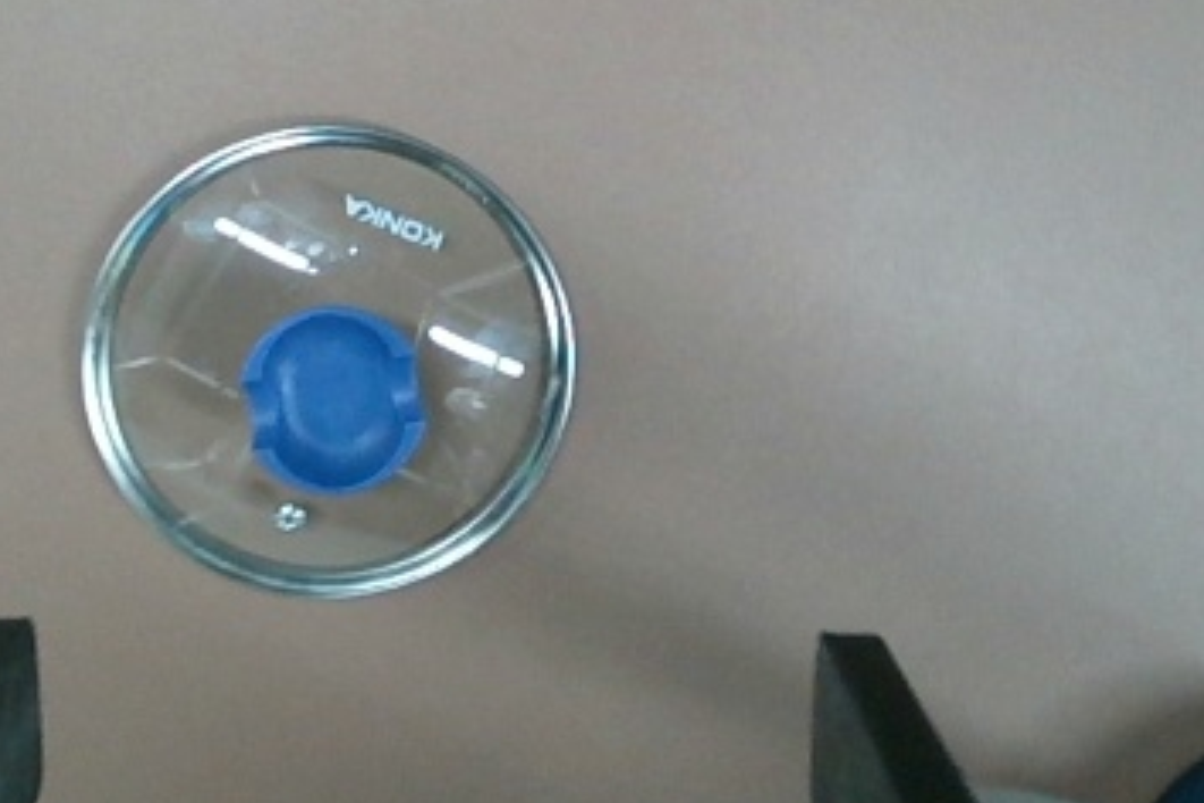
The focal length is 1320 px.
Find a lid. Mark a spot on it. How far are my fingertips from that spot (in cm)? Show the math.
Where the fingertips would meet: pixel (427, 707), depth ≈ 16.4 cm
Lid: pixel (178, 399), depth ≈ 46.8 cm
Forward = object depth - fingertip depth = 46.8 - 16.4 = 30.4 cm
Right of the fingertips ≈ -10.8 cm
Down from the fingertips ≈ 0.6 cm
Total distance = √(forward² + right² + down²) = √(30.4² + (-10.8)² + 0.6²) = 32.3 cm
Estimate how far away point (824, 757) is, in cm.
14.7
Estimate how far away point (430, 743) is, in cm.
50.0
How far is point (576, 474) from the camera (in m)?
0.494
